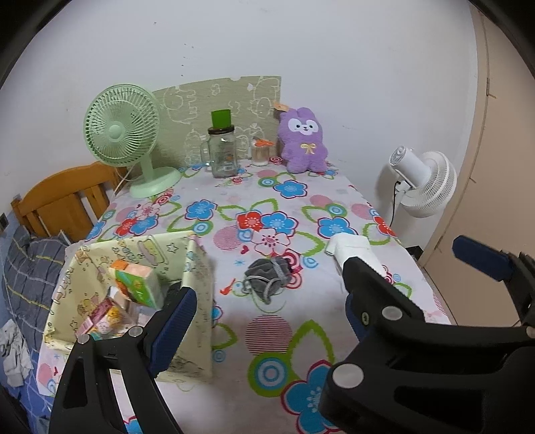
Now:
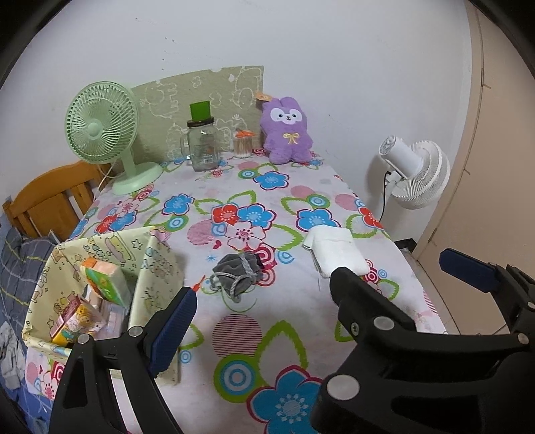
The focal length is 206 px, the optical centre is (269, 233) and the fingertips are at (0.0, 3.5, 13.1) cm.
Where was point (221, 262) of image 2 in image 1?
[252, 266]
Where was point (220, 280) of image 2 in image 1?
[252, 283]
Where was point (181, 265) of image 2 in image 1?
[211, 269]
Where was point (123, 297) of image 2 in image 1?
[156, 299]
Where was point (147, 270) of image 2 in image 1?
[190, 273]
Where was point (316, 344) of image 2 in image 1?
[341, 341]
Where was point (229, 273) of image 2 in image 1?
[262, 277]
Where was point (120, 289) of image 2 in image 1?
[154, 291]
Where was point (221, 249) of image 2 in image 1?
[249, 254]
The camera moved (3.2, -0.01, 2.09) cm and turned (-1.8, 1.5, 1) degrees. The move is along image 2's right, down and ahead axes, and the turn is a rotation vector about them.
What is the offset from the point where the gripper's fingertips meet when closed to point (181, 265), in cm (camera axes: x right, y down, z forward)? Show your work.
Same point in image 1: (211, 269)
Lens distortion: too large to triangulate
Estimated depth: about 28.2 cm
Right of the camera: about -13.1 cm
Down from the camera: about 4.8 cm
Offset = (right, down, depth) - fingertips = (-13.1, 4.8, 28.2) - (0.0, 3.5, 13.1) = (-13.1, 1.3, 15.1) cm
If I closed now, would that point be between the fingertips? no
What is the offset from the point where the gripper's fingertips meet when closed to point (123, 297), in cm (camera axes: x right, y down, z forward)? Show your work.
Same point in image 1: (156, 299)
Lens distortion: too large to triangulate
Estimated depth: about 18.9 cm
Right of the camera: about -17.3 cm
Down from the camera: about 7.6 cm
Offset = (right, down, depth) - fingertips = (-17.3, 7.6, 18.9) - (0.0, 3.5, 13.1) = (-17.3, 4.1, 5.8) cm
If I closed now, would that point be between the fingertips? no
